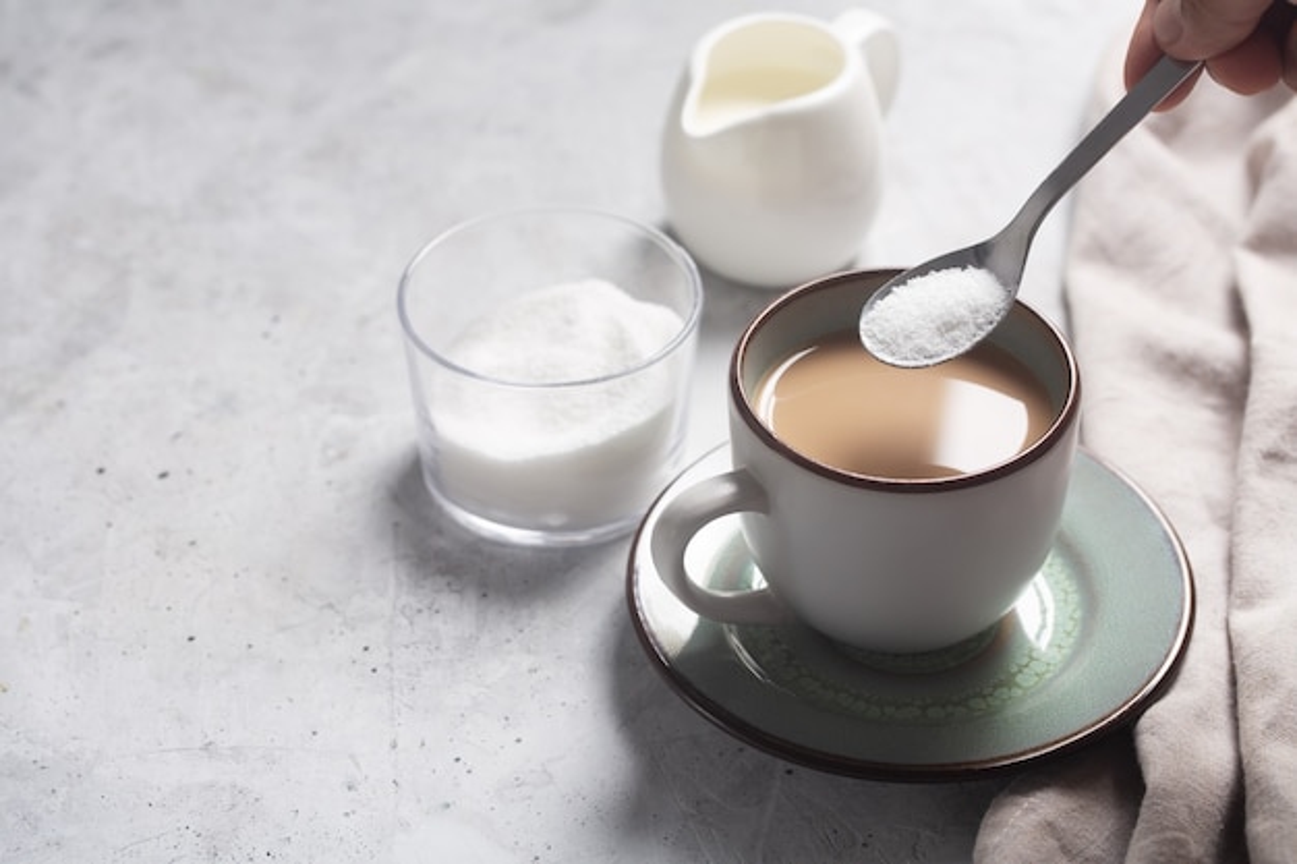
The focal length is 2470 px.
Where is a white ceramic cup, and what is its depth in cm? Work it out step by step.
Pixel: (875, 521)
Opposite edges: (655, 525), (1065, 483)
Apparent size = √((1065 − 655)² + (525 − 483)²) = 412 px
Real size ≈ 10.3 cm
Depth = focal length × real size ÷ apparent size = 2470 × 10.3 ÷ 412 = 61.8 cm
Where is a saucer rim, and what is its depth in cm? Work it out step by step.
Pixel: (904, 767)
Opposite edges: (659, 672), (1177, 672)
Apparent size = 1177 − 659 = 518 px
Real size ≈ 12.8 cm
Depth = focal length × real size ÷ apparent size = 2470 × 12.8 ÷ 518 = 61.0 cm
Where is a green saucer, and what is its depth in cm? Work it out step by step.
Pixel: (949, 690)
Opposite edges: (664, 674), (1190, 628)
Apparent size = √((1190 − 664)² + (674 − 628)²) = 528 px
Real size ≈ 13.6 cm
Depth = focal length × real size ÷ apparent size = 2470 × 13.6 ÷ 528 = 63.6 cm
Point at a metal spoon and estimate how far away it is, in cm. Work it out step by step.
Pixel: (997, 247)
Opposite edges: (881, 359), (1188, 61)
Apparent size = √((1188 − 881)² + (359 − 61)²) = 428 px
Real size ≈ 11.3 cm
Depth = focal length × real size ÷ apparent size = 2470 × 11.3 ÷ 428 = 65.2 cm
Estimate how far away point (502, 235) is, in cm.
79.1
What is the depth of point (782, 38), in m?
0.817
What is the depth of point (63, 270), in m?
0.840
